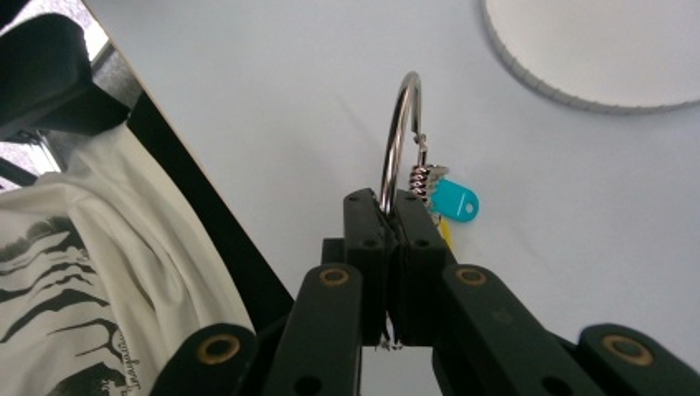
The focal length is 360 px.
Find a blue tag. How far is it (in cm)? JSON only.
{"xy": [456, 202], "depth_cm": 22.7}
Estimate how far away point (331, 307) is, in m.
0.063
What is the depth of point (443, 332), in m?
0.076
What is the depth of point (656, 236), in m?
0.199
